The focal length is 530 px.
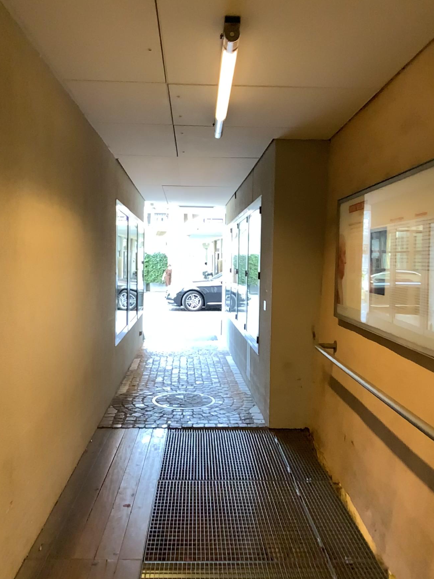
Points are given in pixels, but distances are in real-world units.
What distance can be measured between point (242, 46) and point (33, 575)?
2.72 meters

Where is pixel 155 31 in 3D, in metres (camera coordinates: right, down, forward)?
(-0.28, -1.19, 2.44)

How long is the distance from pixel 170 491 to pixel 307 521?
35.1 inches

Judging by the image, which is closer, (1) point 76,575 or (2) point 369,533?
(1) point 76,575

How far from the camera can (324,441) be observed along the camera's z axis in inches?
162

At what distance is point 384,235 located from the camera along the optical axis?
3.01m

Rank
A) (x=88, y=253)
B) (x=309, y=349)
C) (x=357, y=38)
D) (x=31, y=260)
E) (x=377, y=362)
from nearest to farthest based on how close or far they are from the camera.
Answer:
(x=357, y=38), (x=31, y=260), (x=377, y=362), (x=88, y=253), (x=309, y=349)

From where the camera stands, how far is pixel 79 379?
3849 mm

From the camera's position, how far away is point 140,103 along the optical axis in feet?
11.7

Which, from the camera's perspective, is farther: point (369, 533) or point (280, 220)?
point (280, 220)

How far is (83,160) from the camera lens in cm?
392

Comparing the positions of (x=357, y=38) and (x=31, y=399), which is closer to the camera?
(x=357, y=38)

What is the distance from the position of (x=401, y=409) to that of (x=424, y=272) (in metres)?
0.71

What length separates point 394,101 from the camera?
303 centimetres

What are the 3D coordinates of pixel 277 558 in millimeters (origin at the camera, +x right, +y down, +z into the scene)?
(310, 1378, 2720)

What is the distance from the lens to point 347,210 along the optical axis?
12.7 ft

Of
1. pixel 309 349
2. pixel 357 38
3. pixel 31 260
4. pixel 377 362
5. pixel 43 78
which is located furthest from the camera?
pixel 309 349

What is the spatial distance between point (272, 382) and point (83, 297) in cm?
185

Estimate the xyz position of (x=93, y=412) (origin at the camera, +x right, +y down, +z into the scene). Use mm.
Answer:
(-1046, 1039, 4505)

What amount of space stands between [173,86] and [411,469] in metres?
2.48

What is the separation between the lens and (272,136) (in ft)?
15.0

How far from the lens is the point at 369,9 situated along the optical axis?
7.27 ft

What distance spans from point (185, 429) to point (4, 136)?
120 inches
